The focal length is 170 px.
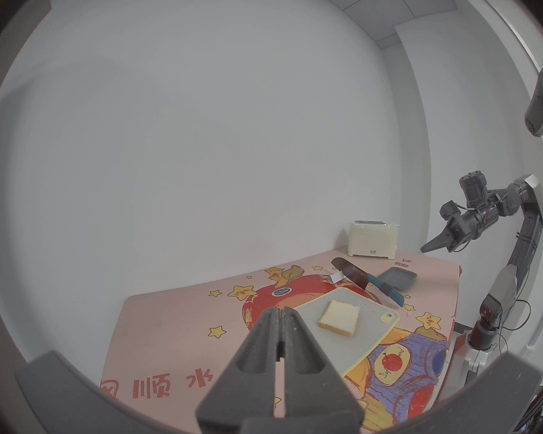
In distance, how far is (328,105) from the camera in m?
0.735

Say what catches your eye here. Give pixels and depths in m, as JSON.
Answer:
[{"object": "cream toaster", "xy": [372, 238], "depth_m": 0.668}]

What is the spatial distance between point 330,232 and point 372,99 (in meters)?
1.114

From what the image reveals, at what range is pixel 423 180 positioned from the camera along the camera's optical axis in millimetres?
1152

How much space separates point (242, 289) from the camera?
1.534ft

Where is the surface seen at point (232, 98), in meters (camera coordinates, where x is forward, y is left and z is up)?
(0.498, 0.136, 0.416)

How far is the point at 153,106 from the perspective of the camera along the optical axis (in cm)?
37.6

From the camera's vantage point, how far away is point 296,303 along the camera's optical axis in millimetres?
391

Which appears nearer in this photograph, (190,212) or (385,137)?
(190,212)

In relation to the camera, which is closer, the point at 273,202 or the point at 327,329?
the point at 327,329

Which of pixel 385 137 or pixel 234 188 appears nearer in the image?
pixel 234 188

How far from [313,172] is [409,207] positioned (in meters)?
1.293

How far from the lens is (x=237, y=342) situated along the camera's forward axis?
0.263 meters

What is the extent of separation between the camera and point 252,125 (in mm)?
547

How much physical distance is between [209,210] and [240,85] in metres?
0.466

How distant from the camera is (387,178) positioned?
1.132 metres

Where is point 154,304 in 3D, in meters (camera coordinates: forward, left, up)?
(0.355, 0.320, -0.235)

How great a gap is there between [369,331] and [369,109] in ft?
4.365
